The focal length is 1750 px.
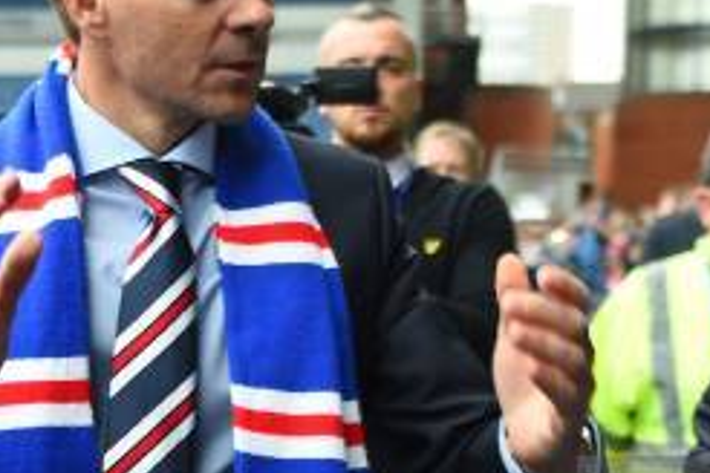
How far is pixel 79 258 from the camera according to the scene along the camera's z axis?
2.02m

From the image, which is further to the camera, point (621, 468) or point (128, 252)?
point (621, 468)

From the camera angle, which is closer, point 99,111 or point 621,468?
point 99,111

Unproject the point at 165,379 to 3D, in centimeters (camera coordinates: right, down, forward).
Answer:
(-22, 16, 202)

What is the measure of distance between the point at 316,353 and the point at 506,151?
152ft

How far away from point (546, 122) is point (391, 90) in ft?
180

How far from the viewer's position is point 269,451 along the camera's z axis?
2015 mm

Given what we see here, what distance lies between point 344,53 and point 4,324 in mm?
2460

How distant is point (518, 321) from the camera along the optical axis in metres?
1.82

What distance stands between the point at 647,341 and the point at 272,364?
6.44 feet

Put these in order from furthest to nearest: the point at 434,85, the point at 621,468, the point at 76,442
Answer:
the point at 434,85 > the point at 621,468 > the point at 76,442

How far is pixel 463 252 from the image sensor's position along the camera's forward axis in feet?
12.8

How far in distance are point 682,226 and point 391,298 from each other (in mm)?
8540

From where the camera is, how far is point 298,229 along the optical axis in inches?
83.8

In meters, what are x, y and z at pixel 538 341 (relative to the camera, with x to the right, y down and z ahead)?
(0.19, 0.11, 1.82)

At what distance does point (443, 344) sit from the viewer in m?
2.25

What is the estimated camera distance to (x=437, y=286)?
3854 millimetres

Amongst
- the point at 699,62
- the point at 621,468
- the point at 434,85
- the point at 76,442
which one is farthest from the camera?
the point at 699,62

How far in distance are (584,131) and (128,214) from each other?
54.4 m

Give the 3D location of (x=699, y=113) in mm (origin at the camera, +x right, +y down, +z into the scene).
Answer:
(7667, -2724, 38995)

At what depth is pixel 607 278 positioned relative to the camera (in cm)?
2123

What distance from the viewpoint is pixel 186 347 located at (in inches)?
80.9

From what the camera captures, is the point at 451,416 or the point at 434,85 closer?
the point at 451,416
